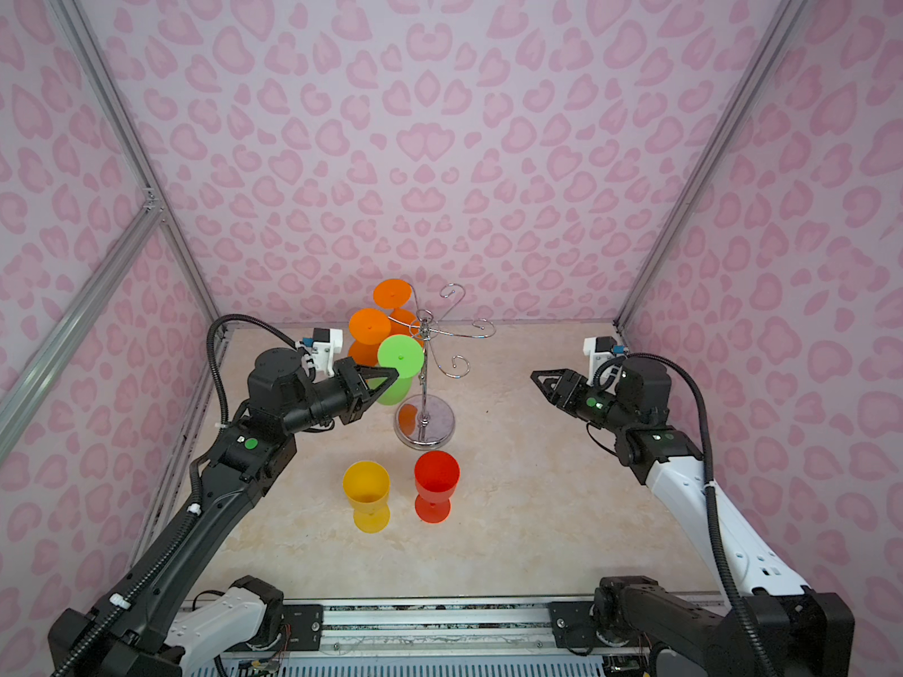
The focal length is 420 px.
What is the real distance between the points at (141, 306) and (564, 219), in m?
0.995
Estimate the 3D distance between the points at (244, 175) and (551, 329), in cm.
89.4
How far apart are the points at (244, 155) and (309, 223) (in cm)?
19.7
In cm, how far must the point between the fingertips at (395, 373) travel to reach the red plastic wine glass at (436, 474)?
22.2
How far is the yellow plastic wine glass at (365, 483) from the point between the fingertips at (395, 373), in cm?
25.9
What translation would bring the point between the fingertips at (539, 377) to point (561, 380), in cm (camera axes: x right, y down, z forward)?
1.5, 0.2, -7.0
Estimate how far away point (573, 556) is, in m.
0.832
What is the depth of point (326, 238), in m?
1.049
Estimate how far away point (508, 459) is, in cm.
96.1
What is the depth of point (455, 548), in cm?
83.8
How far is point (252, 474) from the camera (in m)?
0.488
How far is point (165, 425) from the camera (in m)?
1.011
